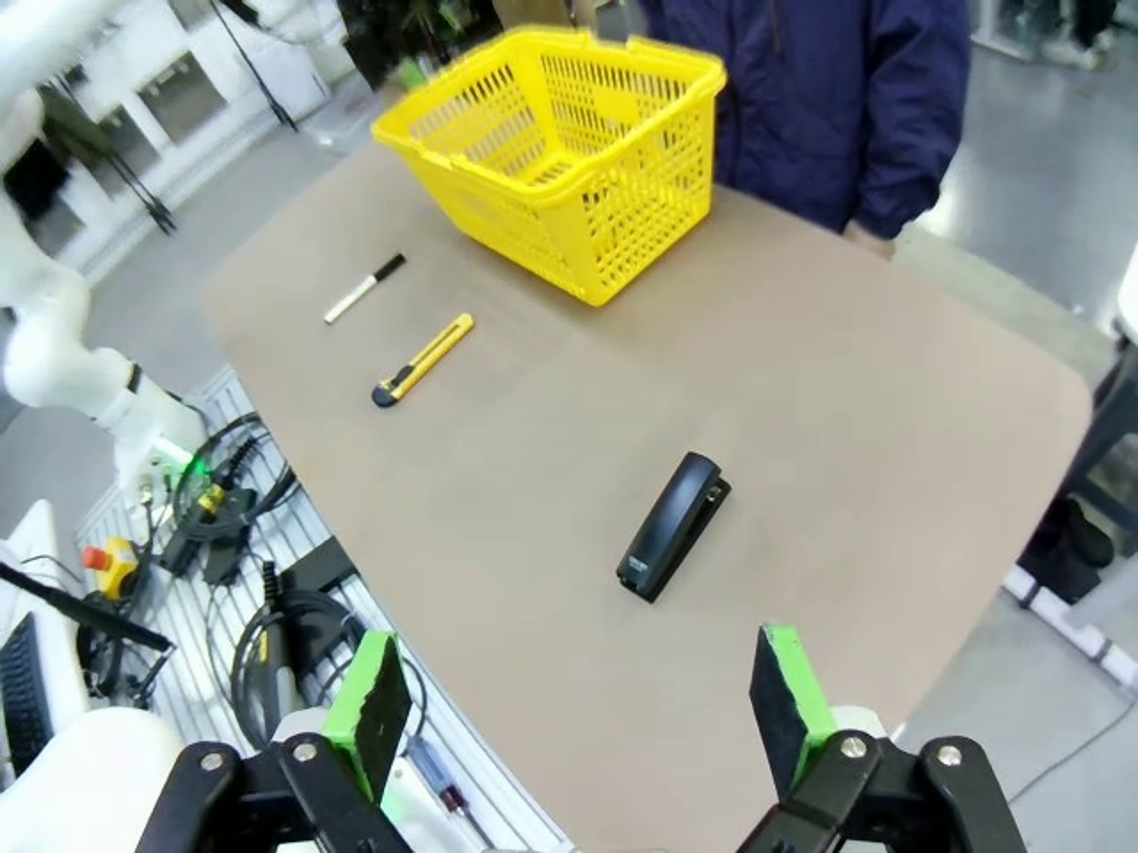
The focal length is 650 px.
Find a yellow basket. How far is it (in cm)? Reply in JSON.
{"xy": [562, 143], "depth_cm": 82.9}
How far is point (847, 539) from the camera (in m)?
0.479
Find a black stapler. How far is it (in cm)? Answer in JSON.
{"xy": [697, 489], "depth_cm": 48.3}
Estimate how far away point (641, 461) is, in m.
0.571
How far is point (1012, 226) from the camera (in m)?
1.692
